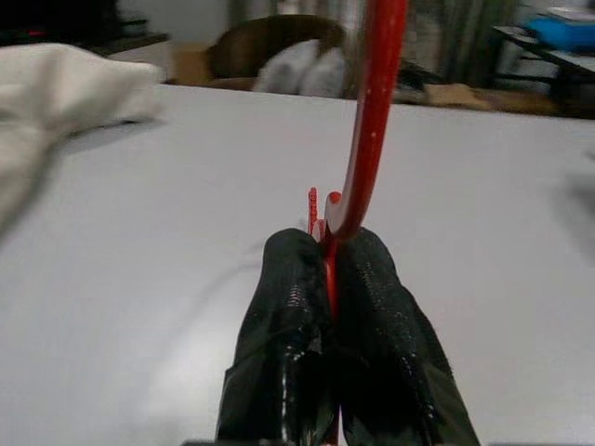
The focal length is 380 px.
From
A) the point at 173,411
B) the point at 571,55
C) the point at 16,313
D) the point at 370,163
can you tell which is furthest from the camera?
the point at 571,55

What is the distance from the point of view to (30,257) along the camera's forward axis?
9.93 inches

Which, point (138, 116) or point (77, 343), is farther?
point (138, 116)

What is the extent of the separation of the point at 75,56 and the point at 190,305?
39.7 cm

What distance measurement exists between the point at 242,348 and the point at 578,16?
59.33 inches

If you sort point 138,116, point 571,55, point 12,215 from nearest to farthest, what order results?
point 12,215
point 138,116
point 571,55

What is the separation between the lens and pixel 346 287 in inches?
2.87

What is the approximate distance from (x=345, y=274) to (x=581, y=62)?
124.7 centimetres

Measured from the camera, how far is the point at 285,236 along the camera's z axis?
8.1 cm

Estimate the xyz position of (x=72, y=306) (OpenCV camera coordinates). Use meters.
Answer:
(-0.130, 0.050, 0.216)

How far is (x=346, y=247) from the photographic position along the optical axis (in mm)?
79

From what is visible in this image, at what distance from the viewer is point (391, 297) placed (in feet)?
0.216

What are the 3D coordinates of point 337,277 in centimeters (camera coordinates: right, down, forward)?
(0.8, 1.2, 7.7)

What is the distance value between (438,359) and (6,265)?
282 mm

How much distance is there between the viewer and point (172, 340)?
0.197 metres

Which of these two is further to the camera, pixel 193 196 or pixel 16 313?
pixel 193 196

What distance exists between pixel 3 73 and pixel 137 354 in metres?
0.366

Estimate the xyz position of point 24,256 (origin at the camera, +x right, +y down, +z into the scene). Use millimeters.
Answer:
(-185, 25, 253)

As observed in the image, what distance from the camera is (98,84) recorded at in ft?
1.489

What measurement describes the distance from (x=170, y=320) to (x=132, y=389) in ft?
0.141

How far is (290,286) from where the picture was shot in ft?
0.219

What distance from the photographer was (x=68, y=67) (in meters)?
0.437

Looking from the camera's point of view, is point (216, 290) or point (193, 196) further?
point (193, 196)
